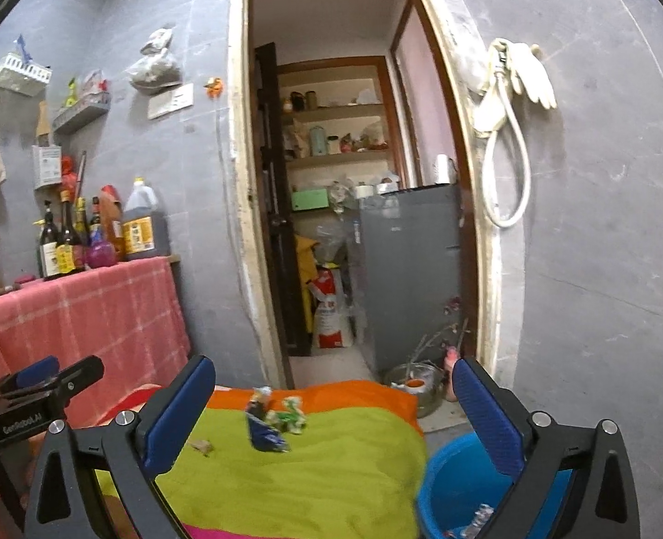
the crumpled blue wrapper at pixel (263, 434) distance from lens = 11.3 inches.
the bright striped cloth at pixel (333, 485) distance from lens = 8.7 inches.
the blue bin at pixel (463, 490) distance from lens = 13.9 inches.
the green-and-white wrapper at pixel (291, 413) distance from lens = 13.1 inches.
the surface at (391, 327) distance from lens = 46.9 inches.
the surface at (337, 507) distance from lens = 7.5 inches.
